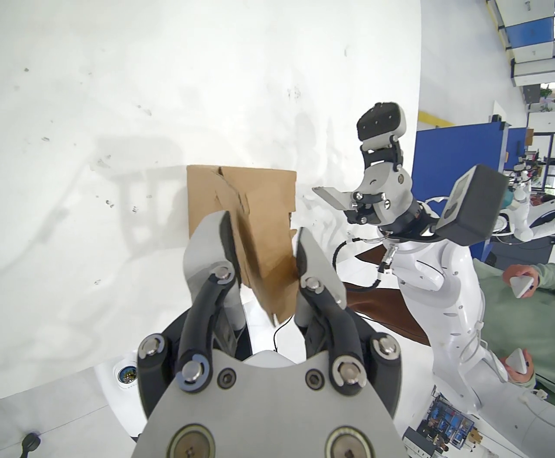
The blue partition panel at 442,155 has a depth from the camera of 857 millimetres.
